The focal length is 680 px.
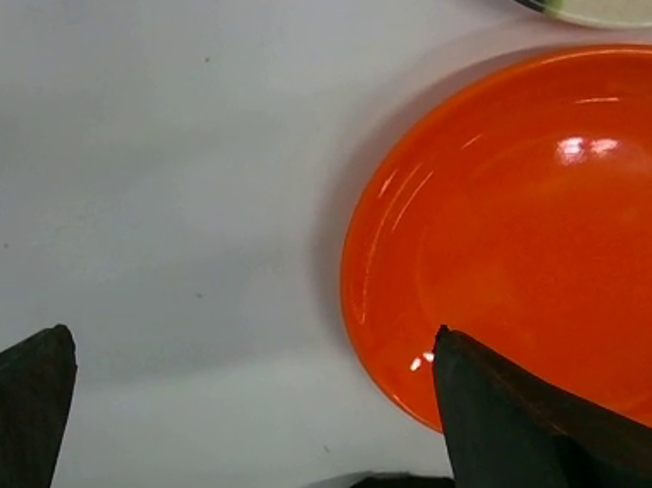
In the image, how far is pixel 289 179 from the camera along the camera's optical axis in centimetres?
22.7

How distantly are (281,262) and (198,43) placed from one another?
0.080 m

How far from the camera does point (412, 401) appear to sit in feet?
0.822

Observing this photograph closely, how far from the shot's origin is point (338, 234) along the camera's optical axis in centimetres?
23.7

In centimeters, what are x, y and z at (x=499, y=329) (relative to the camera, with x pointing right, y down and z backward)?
(6.2, 3.1, -24.6)

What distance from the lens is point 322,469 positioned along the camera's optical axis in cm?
28.8

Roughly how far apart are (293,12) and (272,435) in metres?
0.169

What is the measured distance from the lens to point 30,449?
0.119 metres

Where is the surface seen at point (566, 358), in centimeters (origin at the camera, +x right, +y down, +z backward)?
(8.7, 4.2, -25.0)

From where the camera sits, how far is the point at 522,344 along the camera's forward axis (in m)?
0.248

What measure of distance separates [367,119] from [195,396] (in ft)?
0.438

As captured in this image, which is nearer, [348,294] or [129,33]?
[129,33]

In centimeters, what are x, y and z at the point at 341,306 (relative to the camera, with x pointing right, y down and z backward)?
(0.5, 2.2, -23.2)

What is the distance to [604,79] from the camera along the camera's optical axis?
7.85 inches

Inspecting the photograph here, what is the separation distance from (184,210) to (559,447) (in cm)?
17.3

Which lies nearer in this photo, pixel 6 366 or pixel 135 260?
pixel 6 366

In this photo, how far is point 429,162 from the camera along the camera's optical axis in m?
0.213

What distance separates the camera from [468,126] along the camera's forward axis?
0.207 metres

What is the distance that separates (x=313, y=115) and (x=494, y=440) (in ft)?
0.440

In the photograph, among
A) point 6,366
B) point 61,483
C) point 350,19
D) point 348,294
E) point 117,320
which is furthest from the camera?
point 61,483

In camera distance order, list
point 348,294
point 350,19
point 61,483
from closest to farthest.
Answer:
point 350,19 < point 348,294 < point 61,483

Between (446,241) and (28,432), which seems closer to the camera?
(28,432)

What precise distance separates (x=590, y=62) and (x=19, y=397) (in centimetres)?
16.9
